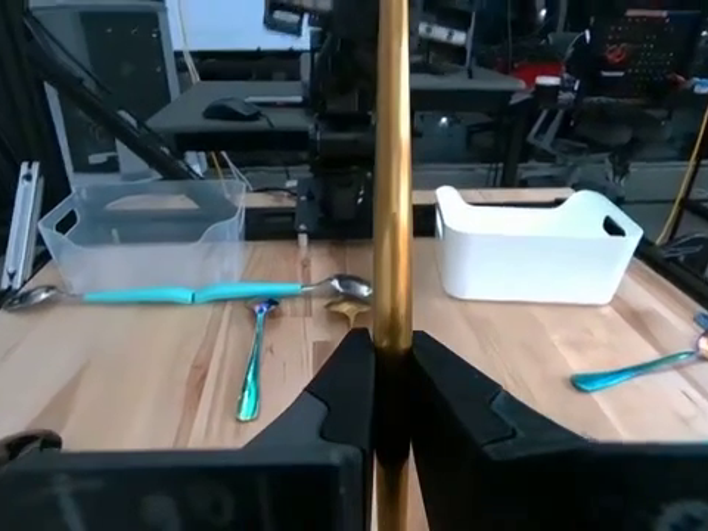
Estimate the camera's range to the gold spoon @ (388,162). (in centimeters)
around 10.4cm

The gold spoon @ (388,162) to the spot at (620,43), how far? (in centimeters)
around 229.8cm

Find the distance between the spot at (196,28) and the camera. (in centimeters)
around 268.0cm

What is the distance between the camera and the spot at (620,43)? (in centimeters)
around 193.5cm

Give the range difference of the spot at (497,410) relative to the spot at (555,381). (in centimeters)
around -32.9cm

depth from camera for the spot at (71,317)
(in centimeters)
around 46.3cm

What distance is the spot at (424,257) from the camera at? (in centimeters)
around 59.4cm

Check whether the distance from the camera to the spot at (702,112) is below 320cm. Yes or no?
yes

